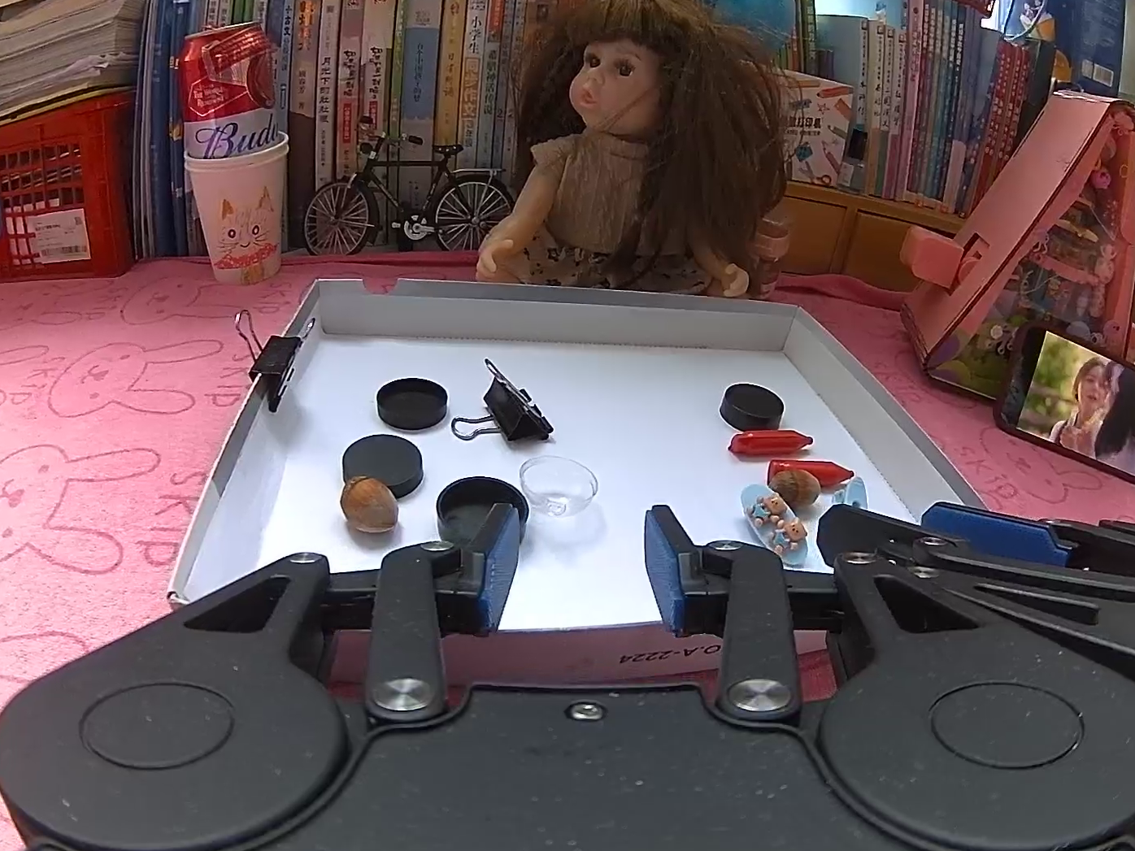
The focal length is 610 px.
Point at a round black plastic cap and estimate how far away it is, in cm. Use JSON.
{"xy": [410, 405], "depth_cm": 27.3}
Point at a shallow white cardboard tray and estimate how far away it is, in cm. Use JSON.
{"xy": [628, 375], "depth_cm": 33.6}
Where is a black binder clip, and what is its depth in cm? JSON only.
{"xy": [515, 415], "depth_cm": 27.2}
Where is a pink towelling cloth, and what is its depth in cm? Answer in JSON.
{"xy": [85, 401], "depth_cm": 24.0}
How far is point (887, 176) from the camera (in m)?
0.518
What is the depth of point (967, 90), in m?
0.507
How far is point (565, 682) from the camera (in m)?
0.164
